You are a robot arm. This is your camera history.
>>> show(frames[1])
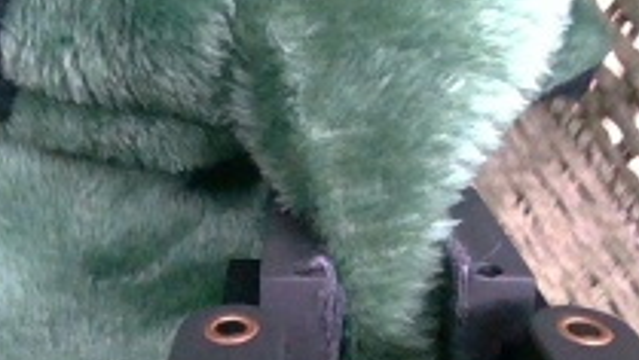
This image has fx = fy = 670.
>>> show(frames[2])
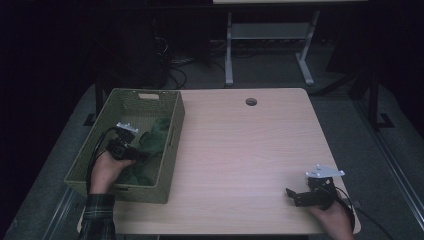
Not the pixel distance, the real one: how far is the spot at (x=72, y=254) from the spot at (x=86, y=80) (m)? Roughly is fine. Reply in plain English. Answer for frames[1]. The distance separating the spot at (x=72, y=254) and the spot at (x=86, y=80) is roughly 0.03 meters.
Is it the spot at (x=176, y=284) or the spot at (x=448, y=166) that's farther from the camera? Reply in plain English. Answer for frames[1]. As for the spot at (x=176, y=284) and the spot at (x=448, y=166), the farther away is the spot at (x=176, y=284).
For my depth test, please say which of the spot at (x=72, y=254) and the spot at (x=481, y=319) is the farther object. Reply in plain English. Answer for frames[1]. In terms of distance to the camera, between the spot at (x=72, y=254) and the spot at (x=481, y=319) the larger belongs to the spot at (x=72, y=254).
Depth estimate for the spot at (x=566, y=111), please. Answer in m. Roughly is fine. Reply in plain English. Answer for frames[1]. The spot at (x=566, y=111) lies at roughly 0.17 meters from the camera.
